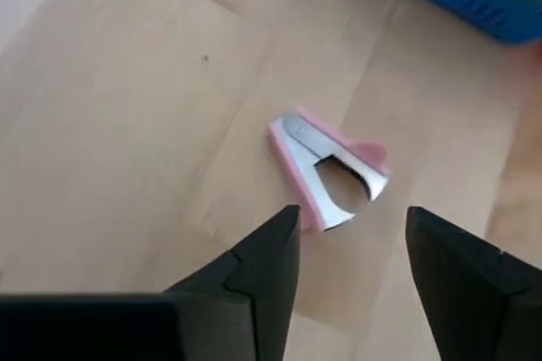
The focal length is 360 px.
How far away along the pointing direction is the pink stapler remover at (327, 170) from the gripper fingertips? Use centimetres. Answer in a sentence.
Along the gripper's pointing direction, the pink stapler remover at (327, 170) lies ahead of the fingertips by 6.4 cm.
